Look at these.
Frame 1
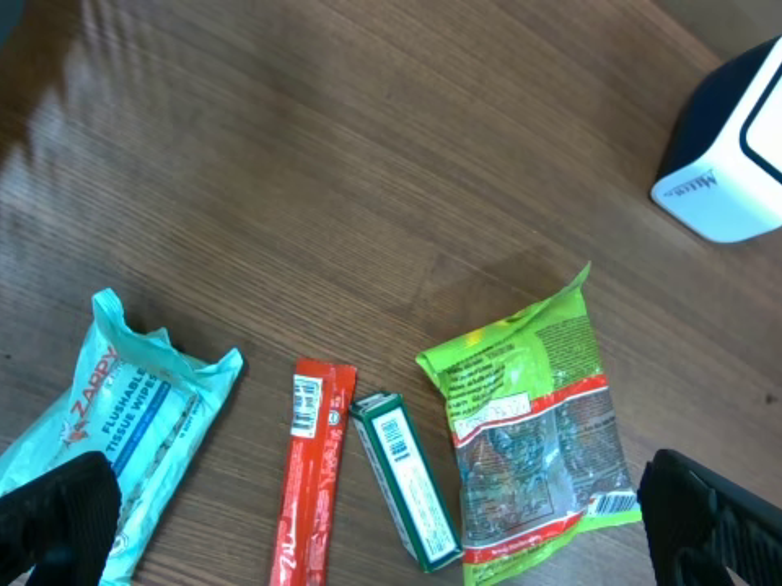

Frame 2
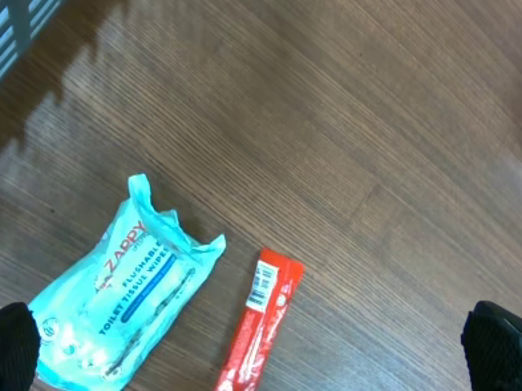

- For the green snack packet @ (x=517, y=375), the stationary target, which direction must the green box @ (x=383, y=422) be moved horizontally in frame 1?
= right
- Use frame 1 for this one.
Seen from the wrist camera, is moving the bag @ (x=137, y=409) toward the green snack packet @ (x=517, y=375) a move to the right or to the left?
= right
